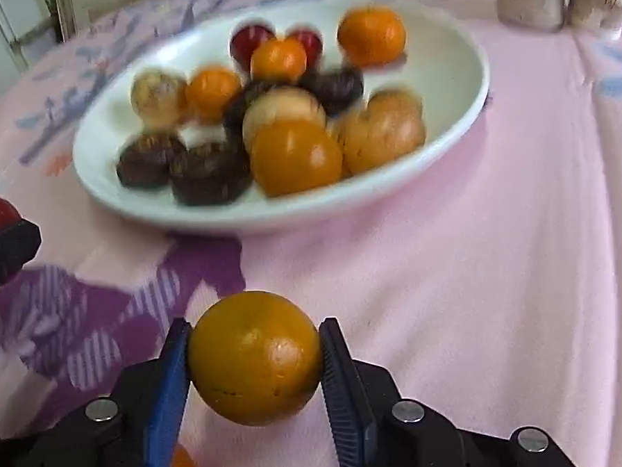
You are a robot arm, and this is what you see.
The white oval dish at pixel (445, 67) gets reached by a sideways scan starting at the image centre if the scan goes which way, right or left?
Right
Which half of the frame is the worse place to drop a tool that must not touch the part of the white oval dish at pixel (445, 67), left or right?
Right
